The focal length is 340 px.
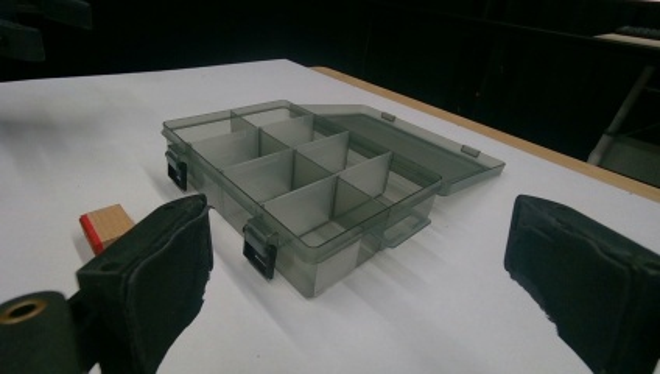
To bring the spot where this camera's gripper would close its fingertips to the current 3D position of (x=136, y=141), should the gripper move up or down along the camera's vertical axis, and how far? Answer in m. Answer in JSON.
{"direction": "up", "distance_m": 0.052}

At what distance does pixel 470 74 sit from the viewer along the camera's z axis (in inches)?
59.05

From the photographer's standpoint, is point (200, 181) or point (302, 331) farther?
point (200, 181)

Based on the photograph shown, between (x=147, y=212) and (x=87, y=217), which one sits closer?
(x=87, y=217)

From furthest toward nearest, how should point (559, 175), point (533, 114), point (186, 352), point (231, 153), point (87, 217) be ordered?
point (533, 114) > point (559, 175) > point (231, 153) > point (87, 217) > point (186, 352)

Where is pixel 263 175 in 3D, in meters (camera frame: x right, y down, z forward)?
(-0.050, -0.009, 0.256)

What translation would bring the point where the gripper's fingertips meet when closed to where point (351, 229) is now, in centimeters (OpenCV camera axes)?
(0.3, 1.7, 7.4)

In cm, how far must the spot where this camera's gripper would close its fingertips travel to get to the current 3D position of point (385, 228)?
9.5

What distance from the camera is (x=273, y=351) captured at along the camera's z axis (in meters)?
0.170

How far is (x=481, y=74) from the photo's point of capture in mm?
1486

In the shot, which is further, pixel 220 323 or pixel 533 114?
pixel 533 114

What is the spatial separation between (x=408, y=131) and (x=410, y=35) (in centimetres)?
127.1

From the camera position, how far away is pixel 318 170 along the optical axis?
25.2cm

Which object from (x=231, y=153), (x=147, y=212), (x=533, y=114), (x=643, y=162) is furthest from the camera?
(x=533, y=114)

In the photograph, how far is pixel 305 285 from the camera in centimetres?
19.3

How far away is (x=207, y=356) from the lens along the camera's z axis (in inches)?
6.46

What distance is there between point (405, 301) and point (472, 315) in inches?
1.60

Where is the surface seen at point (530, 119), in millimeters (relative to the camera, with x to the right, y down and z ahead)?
(895, -301, 1501)

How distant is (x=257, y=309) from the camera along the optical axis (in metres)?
0.190

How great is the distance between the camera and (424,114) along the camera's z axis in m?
0.495

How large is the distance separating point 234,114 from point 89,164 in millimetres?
132

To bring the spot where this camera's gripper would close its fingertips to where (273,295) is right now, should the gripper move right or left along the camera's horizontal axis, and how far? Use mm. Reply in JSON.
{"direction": "left", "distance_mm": 42}

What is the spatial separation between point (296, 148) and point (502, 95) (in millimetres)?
1523

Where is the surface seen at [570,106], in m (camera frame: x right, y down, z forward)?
(1.013, -0.336, 1.411)

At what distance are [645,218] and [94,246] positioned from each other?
45.9 cm

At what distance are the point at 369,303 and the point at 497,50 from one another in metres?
1.547

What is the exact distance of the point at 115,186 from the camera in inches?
10.69
